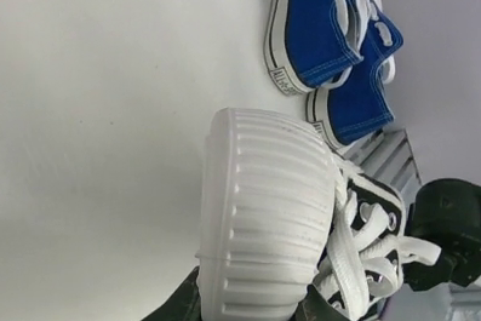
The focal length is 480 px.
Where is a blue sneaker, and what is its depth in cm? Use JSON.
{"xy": [318, 16], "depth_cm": 41.4}
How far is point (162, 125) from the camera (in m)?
0.318
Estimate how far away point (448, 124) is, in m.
0.680
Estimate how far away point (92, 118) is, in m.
0.273
